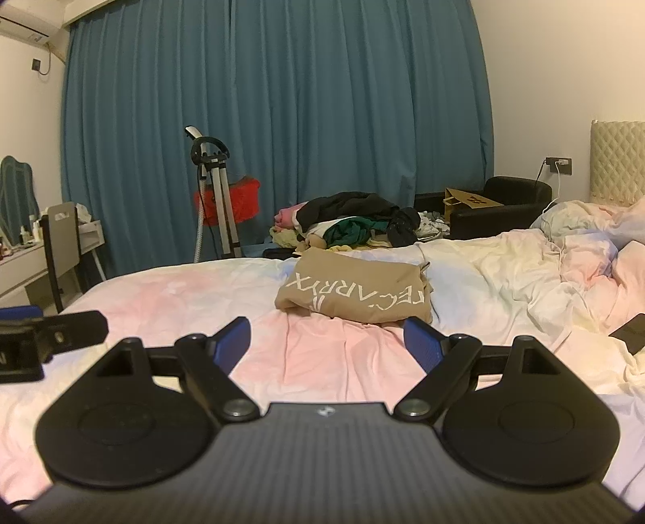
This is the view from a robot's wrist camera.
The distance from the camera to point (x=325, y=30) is 1.5 m.
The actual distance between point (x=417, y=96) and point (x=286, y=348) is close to 1.7 m.
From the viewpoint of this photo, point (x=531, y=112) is 1.3 m away.
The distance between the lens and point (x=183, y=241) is 1.7 m.
